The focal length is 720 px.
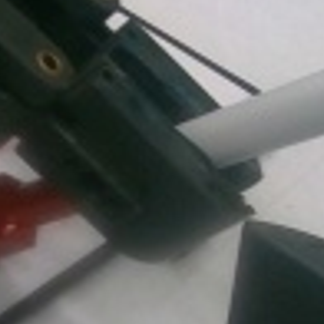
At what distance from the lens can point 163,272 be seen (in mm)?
194

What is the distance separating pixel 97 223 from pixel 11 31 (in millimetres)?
41

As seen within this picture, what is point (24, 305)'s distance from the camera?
0.556 feet

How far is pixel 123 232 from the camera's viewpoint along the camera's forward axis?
13.9cm

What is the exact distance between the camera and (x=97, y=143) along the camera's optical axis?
129 millimetres

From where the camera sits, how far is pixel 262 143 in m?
0.136

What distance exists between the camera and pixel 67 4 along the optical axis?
14.4 cm

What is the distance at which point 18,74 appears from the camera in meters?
0.115

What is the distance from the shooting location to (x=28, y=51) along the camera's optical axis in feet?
0.385

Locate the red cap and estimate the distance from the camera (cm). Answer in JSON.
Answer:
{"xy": [1, 216], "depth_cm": 15.9}

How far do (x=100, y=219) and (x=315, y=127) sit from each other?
4.0 centimetres

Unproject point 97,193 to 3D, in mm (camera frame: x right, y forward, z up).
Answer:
(-12, 134, -6)

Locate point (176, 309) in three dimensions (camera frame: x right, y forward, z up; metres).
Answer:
(0.004, 0.186, -0.037)

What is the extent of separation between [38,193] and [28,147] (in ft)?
0.109
